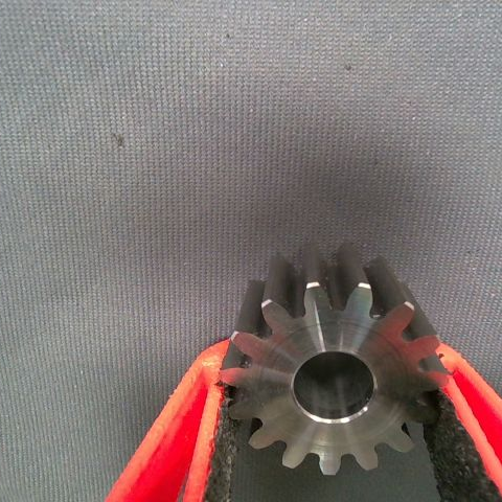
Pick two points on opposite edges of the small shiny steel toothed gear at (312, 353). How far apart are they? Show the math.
Actual size ≈ 4.0 cm
Endpoints: (235, 331), (434, 389)
Apparent size = √((434 - 235)² + (389 - 331)²) = 207 px
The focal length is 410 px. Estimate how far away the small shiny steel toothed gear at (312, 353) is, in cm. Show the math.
Distance = focal length · actual size / apparent size = 410 · 4.0 / 207 = 7.9 cm
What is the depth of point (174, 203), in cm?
8.8
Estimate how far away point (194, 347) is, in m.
0.098
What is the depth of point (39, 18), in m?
0.077
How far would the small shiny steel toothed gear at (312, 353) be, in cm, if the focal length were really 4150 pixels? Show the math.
Distance = focal length · actual size / apparent size = 4150 · 4.0 / 207 = 80.2 cm
